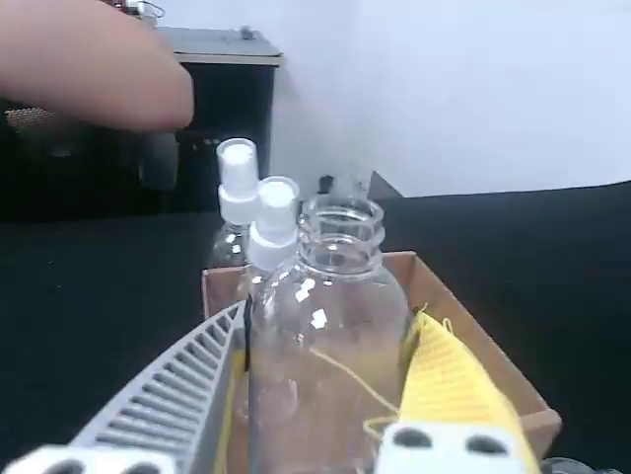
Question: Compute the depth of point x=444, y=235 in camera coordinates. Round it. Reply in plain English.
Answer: Roughly 49cm.

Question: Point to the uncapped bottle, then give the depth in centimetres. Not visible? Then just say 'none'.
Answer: x=329, y=297, 10cm

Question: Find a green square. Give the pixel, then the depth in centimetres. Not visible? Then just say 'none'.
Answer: none

